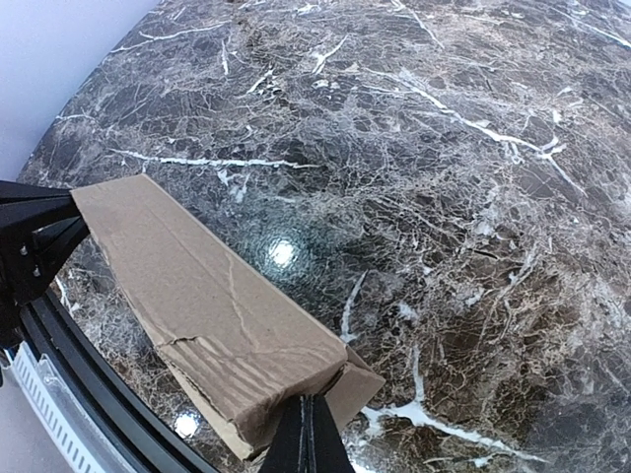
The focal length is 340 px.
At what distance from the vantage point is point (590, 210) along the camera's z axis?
0.194 m

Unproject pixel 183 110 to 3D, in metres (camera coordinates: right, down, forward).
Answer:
(-0.140, -0.144, 0.350)

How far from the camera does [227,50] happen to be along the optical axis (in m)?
0.376

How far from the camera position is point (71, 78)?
480 mm

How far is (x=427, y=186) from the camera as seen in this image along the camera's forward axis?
9.40 inches

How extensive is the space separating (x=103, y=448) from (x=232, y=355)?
0.251 meters

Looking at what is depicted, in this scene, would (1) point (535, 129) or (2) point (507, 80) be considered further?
(2) point (507, 80)

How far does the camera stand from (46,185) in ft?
1.298

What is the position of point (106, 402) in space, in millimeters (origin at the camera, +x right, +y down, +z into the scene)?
(-178, 147, 241)

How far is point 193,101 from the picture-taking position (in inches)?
13.84

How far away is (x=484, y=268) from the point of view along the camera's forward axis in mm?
206

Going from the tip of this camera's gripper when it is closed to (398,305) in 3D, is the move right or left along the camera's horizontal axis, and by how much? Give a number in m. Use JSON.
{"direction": "right", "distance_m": 0.060}

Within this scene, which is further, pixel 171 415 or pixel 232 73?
pixel 232 73

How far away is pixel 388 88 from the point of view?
283 millimetres

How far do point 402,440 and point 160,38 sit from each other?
2.000 feet

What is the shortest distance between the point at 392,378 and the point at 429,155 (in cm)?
16.7

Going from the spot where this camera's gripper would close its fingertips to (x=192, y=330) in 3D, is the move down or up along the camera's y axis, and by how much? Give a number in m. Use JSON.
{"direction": "up", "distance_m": 0.021}

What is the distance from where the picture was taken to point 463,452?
0.166m

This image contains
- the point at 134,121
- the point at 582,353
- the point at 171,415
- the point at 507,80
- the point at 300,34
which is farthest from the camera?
the point at 134,121

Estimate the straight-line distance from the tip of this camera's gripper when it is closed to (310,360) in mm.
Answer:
16

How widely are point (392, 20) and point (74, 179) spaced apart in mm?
444

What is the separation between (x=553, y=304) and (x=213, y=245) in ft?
0.703

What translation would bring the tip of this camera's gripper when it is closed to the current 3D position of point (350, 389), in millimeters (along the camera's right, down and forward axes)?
(16, 3, 20)

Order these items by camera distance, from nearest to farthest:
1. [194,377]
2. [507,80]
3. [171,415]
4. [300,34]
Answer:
[194,377]
[171,415]
[507,80]
[300,34]

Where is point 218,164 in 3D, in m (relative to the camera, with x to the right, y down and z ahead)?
(-0.082, -0.068, 0.302)

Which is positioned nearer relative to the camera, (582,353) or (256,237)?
(582,353)

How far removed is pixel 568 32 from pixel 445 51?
17.2cm
